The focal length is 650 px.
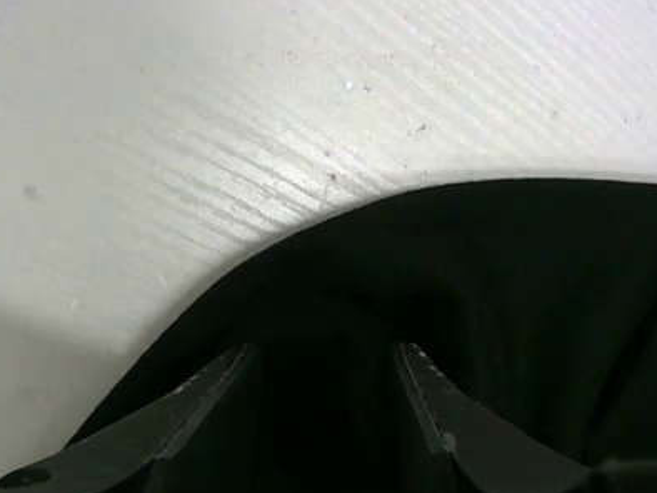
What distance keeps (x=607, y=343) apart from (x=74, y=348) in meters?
0.149

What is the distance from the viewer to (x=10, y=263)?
0.134 metres

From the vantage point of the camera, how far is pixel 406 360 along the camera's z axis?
4.99 inches

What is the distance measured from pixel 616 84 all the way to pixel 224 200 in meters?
0.126

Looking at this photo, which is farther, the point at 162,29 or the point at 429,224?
the point at 429,224

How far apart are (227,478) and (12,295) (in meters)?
0.060

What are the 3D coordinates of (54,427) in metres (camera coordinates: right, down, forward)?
(-0.059, 0.039, 0.137)

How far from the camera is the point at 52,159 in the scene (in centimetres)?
13.6

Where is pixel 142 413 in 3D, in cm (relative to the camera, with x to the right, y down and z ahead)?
(-2.9, 2.6, 10.0)

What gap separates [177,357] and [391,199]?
0.211ft

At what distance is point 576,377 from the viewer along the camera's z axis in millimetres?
188

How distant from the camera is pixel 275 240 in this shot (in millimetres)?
156

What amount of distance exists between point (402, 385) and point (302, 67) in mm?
82

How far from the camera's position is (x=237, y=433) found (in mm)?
125

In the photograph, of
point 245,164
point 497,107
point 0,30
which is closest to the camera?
point 0,30

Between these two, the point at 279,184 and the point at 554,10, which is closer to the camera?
the point at 279,184

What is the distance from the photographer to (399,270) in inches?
6.40

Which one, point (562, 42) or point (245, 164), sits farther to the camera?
point (562, 42)

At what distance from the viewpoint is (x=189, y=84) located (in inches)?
5.78

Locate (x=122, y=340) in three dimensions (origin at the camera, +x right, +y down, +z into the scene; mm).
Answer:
(-45, 21, 142)

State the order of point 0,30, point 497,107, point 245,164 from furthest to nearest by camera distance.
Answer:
point 497,107 > point 245,164 > point 0,30

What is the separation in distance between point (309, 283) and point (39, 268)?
5.9 cm

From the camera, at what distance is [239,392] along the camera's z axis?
0.414 ft
